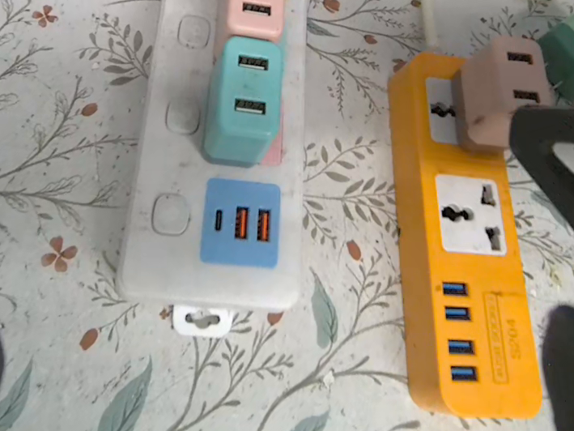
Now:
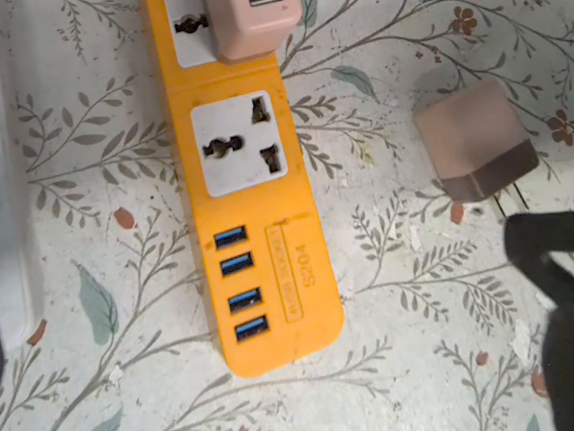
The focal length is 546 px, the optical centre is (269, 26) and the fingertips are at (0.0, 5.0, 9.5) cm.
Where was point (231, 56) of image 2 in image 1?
[476, 141]
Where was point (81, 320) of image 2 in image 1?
[309, 320]
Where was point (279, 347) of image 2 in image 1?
[486, 400]
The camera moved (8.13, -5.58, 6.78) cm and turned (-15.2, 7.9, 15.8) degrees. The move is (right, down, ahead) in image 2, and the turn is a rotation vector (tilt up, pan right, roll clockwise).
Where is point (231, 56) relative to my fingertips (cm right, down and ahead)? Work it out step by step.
In image 1: (476, 141)
Lens distortion: small
With the camera's turn undone = (476, 141) rotated by (15.2, -7.9, -15.8) degrees = (396, -53)
Disparity in x = 396 − 231 = 165 px
Pixels from centre = 396 − 269 = 127 px
Depth = (focal length × move right − pixels from centre × move ahead) / disparity = (546 × 8.13 − 127 × 6.78) / 165 = (4438.98 − 861.06) / 165 = 3577.92 / 165 = 21.7 cm
Right of the camera = (x − centre x) × depth / focal length = (231 − 269) × 21.7 / 546 = -1.5 cm
Down from the camera = (y − centre y) × depth / focal length = (56 − 26) × 21.7 / 546 = 1.2 cm
Offset = (right, down, depth) − fingertips = (-1.5, 1.2, 21.7) − (0.0, 5.0, 9.5) = (-1.5, -3.8, 12.2) cm
Would the fingertips close on that exact spot? no
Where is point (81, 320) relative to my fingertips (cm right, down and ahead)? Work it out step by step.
In image 1: (309, 320)
Lens distortion: small
With the camera's turn undone = (309, 320) rotated by (15.2, -7.9, -15.8) degrees = (286, 143)
Disparity in x = 286 − 81 = 205 px
Pixels from centre = 286 − 269 = 17 px
Depth = (focal length × move right − pixels from centre × move ahead) / disparity = (546 × 8.13 − 17 × 6.78) / 205 = (4438.98 − 115.26) / 205 = 4323.72 / 205 = 21.1 cm
Right of the camera ≈ -7.3 cm
Down from the camera ≈ 10.6 cm
Offset = (right, down, depth) − fingertips = (-7.3, 10.6, 21.1) − (0.0, 5.0, 9.5) = (-7.3, 5.6, 11.6) cm
Would the fingertips close on that exact spot? no
